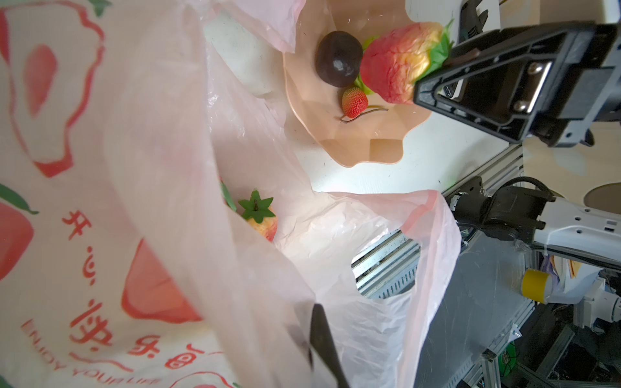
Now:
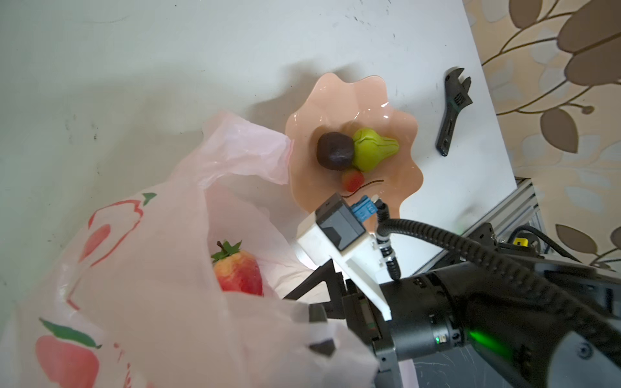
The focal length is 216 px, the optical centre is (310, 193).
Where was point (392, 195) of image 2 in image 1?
[395, 127]
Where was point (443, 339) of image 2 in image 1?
moved
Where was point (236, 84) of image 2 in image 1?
out of view
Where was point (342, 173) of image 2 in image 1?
[343, 90]
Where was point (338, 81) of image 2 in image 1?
out of view
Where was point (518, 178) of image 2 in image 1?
hidden
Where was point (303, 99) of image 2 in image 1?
out of view
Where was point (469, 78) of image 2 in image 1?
[486, 11]
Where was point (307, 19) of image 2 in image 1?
out of view
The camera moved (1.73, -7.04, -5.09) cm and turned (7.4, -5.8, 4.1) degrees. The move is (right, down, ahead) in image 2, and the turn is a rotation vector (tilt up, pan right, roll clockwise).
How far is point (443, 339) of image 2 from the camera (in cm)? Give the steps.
Match in image 1: it moved, so can't triangulate
Estimated depth ≈ 15.3 cm
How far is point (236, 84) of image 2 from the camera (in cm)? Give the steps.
Match in image 1: out of view, so can't triangulate
Estimated depth ≈ 34.0 cm
